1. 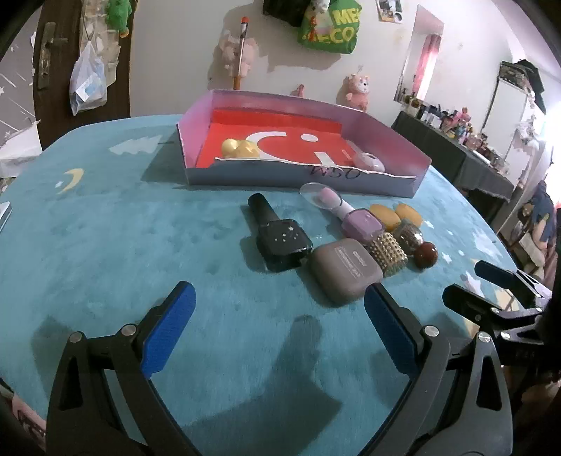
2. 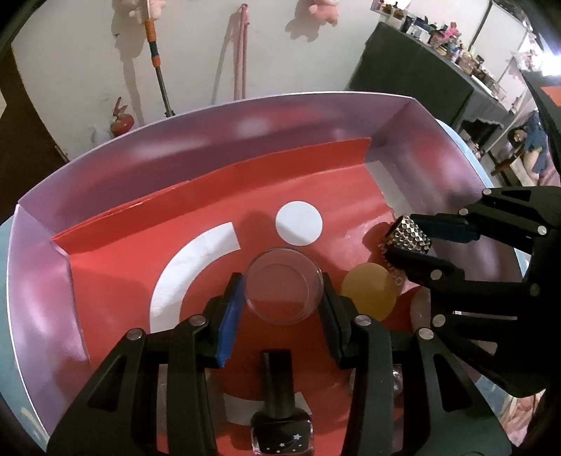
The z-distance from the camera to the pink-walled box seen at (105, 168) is 8.9 cm.
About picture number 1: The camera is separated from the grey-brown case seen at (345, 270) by 14.2 cm.
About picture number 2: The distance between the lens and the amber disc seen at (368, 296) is 11.5 cm.
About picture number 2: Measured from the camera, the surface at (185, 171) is 12.1 cm away.
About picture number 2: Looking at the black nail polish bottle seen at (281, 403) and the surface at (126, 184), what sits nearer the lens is the black nail polish bottle seen at (281, 403).
